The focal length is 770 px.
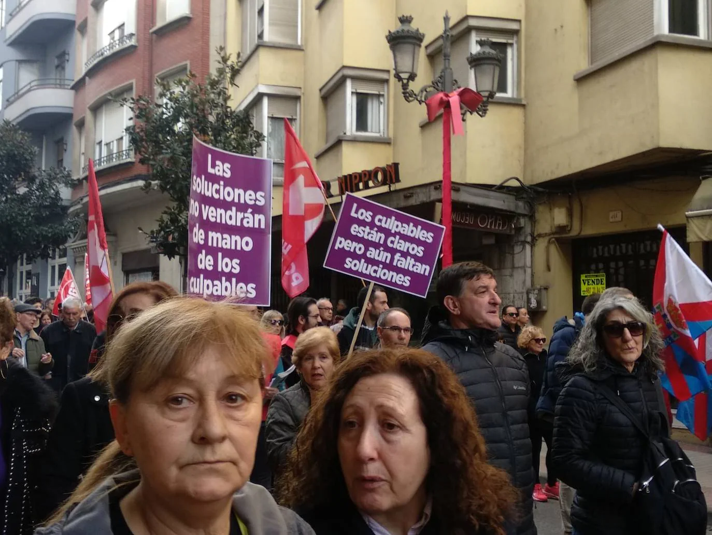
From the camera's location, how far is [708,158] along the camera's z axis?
10.0m

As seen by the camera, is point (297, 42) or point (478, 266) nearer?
point (478, 266)

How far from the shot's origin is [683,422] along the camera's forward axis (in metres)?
5.22

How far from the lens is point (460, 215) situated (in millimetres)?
12484

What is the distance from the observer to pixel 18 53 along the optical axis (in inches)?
1253

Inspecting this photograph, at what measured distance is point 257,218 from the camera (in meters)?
5.59

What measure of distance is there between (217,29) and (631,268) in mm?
14569

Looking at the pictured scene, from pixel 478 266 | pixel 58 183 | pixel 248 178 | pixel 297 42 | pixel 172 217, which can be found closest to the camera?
pixel 478 266

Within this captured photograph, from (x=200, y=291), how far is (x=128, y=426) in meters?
3.66

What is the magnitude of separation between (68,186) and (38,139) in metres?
6.00

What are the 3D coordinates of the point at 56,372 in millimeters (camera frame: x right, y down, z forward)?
(-3626, 1272, 9344)

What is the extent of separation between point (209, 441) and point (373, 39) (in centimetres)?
1556

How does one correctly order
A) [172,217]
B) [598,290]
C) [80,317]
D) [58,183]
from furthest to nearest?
[58,183] → [172,217] → [598,290] → [80,317]

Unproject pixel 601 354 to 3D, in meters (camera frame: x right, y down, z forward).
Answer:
(1.20, 0.42, 3.78)

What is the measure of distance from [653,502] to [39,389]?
2672 mm

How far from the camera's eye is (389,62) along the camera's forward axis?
16281mm

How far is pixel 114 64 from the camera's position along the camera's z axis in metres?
24.1

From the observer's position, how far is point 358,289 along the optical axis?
16.8 m

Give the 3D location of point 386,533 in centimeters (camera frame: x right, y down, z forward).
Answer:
(9, 74, 216)

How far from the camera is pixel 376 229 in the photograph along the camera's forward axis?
6.05m

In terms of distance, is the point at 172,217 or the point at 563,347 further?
the point at 172,217

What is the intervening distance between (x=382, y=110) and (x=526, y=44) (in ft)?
13.3

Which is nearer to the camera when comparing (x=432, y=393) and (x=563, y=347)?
(x=432, y=393)
